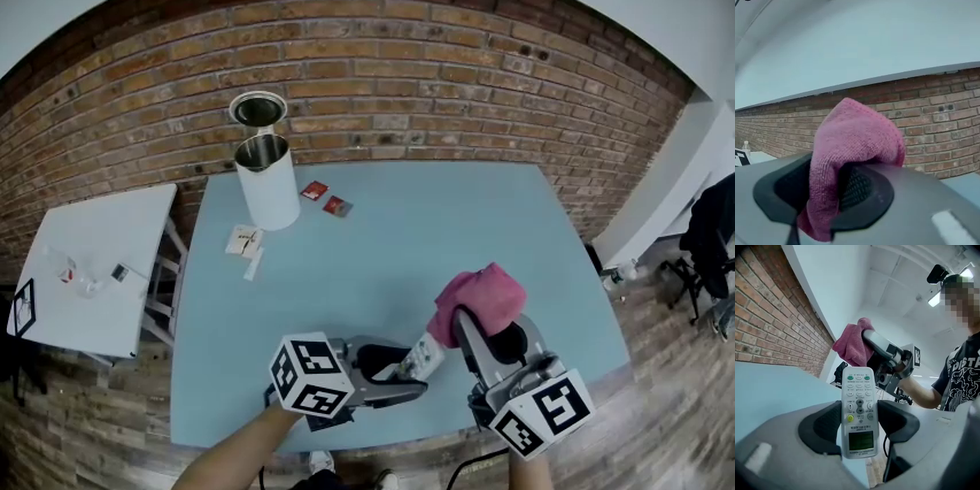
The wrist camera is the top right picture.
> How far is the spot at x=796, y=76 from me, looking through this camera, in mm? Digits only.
824
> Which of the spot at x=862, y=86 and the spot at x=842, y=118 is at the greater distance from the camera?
spot at x=862, y=86
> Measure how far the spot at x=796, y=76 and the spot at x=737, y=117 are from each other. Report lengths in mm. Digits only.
2515
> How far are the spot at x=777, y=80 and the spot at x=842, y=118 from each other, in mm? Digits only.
1307
